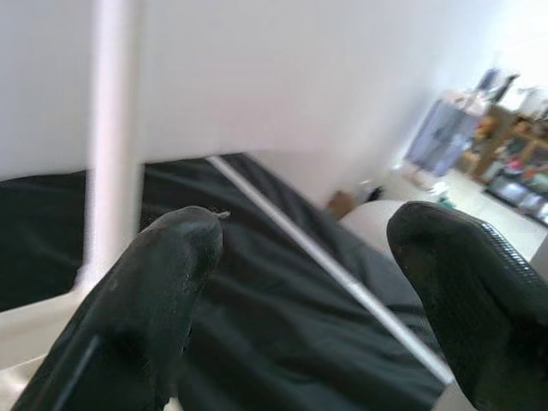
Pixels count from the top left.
Question: Determine whether the surface at <288, 237> is positioned farther from the camera than the surface at <140, 236>.
Answer: Yes

Question: How far back from the lens is the surface at <318, 110>, in metres?
Answer: 0.803 m

Question: What depth would a depth sensor at the camera report for the surface at <437, 330>, in metres?
Answer: 0.076 m

Question: Give me the difference in range between the surface at <286, 323> and the surface at <515, 256>, the first being farther. Use metres.
Answer: 0.335 m

Question: Check: the surface at <88, 306> nearer than 0.13 m to camera?
Answer: Yes

Question: How far are the surface at <286, 323> and the surface at <140, 236> from each other, in metres?
Answer: 0.353 m

